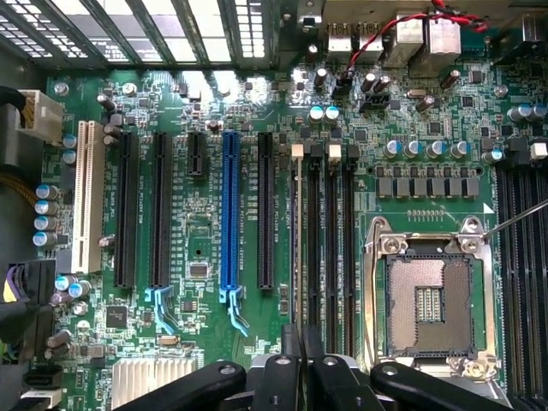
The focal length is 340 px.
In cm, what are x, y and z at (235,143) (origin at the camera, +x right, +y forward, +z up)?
(-2.2, 19.6, 3.8)

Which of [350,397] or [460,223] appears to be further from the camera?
[460,223]

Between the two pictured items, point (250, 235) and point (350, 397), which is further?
point (250, 235)

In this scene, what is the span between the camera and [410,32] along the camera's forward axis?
181mm

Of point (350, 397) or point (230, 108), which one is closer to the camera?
point (350, 397)

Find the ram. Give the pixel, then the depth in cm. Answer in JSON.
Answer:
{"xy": [297, 232], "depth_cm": 19.7}

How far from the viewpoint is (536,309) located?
0.195 meters

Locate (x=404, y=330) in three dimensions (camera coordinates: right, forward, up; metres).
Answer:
(0.076, 0.194, -0.070)

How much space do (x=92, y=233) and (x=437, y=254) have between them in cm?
19.9

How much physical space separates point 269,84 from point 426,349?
18.3 centimetres

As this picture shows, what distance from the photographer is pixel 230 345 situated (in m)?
0.195

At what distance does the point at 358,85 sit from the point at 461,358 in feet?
0.566

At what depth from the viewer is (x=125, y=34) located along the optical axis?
174mm

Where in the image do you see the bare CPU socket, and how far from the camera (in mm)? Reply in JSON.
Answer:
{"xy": [428, 303], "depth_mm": 195}

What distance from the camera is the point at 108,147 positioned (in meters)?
0.201

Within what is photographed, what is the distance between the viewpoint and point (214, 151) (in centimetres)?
20.4

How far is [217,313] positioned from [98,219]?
88mm

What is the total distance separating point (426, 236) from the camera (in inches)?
7.79

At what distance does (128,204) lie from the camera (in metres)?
0.197
